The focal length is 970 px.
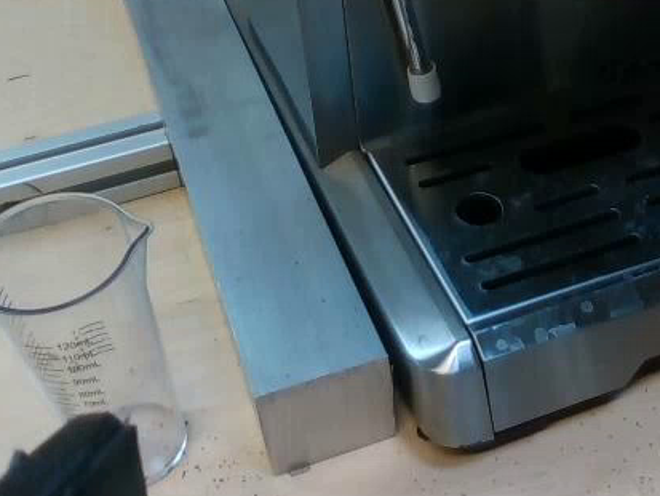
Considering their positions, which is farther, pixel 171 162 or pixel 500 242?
pixel 171 162

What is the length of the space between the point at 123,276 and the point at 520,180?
175 mm

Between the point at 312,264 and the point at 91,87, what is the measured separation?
0.827 feet

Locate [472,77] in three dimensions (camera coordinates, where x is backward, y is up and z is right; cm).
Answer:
(-42.1, 7.4, 6.2)

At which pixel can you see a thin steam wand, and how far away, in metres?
[400, 7], 0.382 metres

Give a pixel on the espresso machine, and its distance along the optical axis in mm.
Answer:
(608, 47), 435 mm

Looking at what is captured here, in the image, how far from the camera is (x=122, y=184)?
19.57 inches

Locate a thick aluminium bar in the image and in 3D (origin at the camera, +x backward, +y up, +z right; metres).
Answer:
[248, 239], at (-0.398, 0.004, -0.033)

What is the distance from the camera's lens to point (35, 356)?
31.7 centimetres

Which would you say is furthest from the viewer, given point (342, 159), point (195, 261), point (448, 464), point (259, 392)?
point (195, 261)

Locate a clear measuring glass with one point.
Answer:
(72, 319)

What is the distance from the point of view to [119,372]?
13.11 inches

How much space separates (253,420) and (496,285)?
115 mm

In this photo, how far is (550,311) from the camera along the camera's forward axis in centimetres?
35.1

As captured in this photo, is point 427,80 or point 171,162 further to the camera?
point 171,162

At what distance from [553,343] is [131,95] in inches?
12.51

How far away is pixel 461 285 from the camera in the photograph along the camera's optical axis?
1.184 feet

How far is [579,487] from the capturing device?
0.360 m

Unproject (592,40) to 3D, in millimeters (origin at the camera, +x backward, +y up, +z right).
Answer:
(-430, 92, 117)

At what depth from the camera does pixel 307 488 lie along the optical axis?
37.3 cm

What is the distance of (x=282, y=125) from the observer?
0.451 m

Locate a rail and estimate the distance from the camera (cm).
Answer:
(0, 183), 47.8 cm
